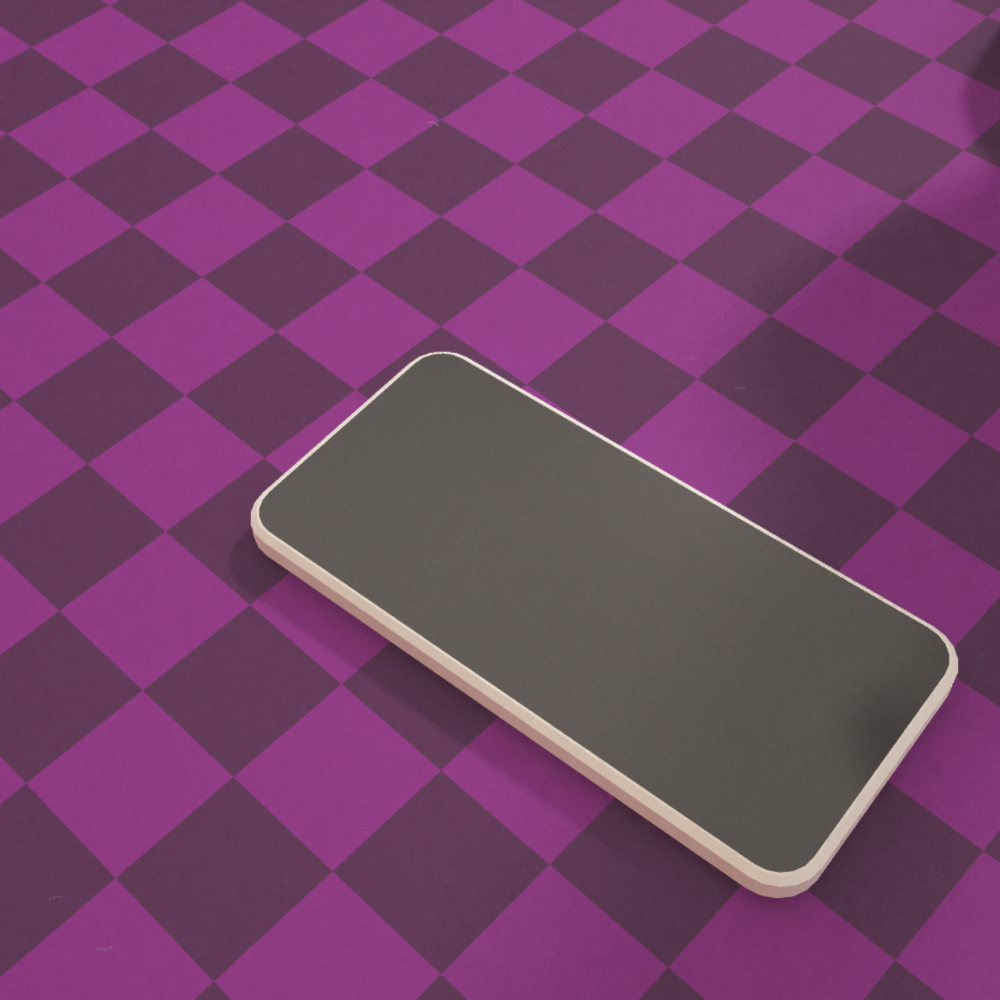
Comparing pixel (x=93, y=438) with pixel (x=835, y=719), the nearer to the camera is pixel (x=835, y=719).
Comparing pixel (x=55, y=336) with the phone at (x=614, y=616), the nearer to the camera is the phone at (x=614, y=616).
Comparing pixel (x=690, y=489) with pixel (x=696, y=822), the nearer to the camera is pixel (x=696, y=822).
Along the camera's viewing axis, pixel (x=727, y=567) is 31.1cm out.
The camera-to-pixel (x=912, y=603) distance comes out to 31.4cm.
